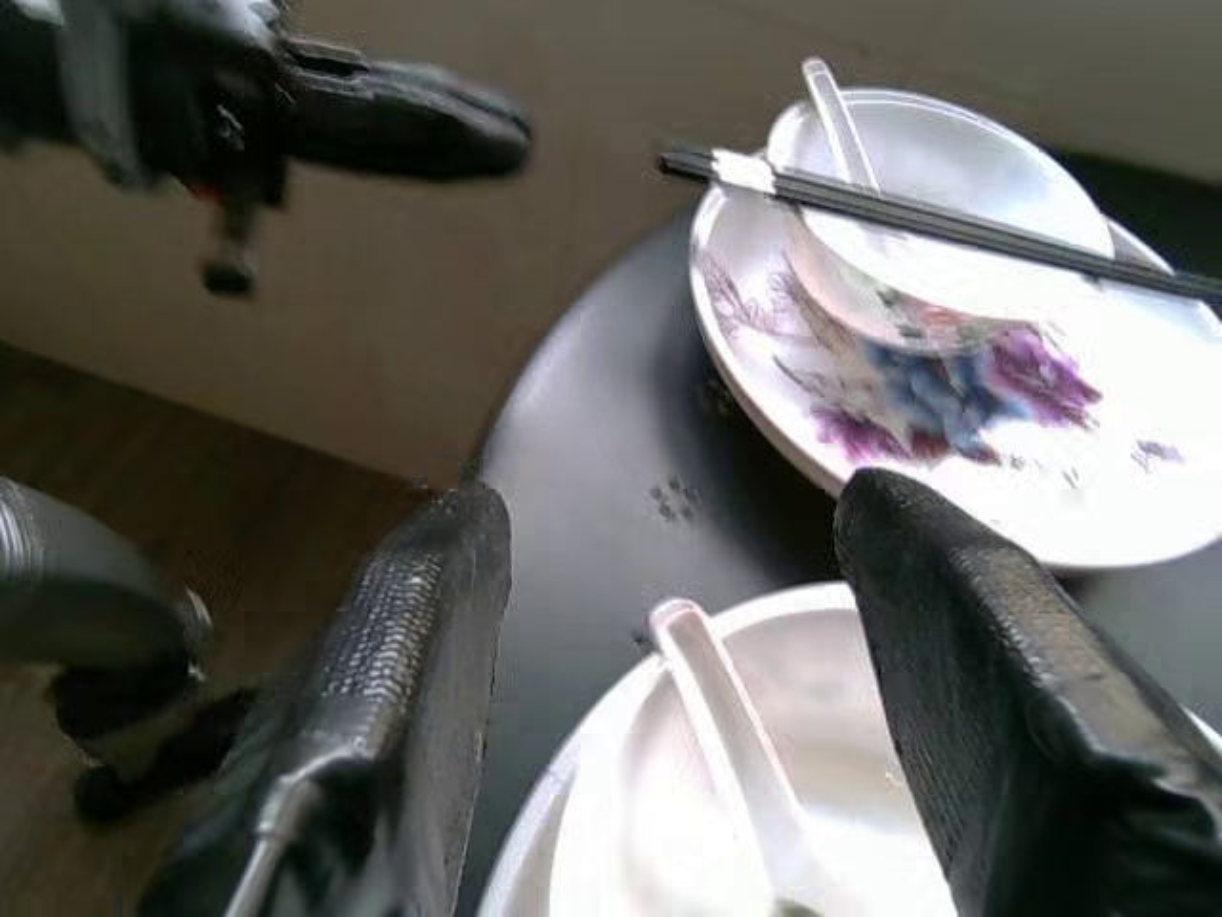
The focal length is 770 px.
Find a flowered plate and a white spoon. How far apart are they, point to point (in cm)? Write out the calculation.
Flowered plate: at (1072, 434), depth ≈ 29.4 cm
White spoon: at (760, 803), depth ≈ 17.8 cm
Difference in the image plane ≈ 16.7 cm
Depth difference = 29.4 - 17.8 = 11.6 cm
Distance = √(difference in the image plane² + depth difference²) = √(16.7² + 11.6²) = 20.3 cm
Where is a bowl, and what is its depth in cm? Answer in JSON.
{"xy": [905, 291], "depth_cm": 25.8}
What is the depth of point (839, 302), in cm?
29.0
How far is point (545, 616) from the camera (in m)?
0.23
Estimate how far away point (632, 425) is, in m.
0.27
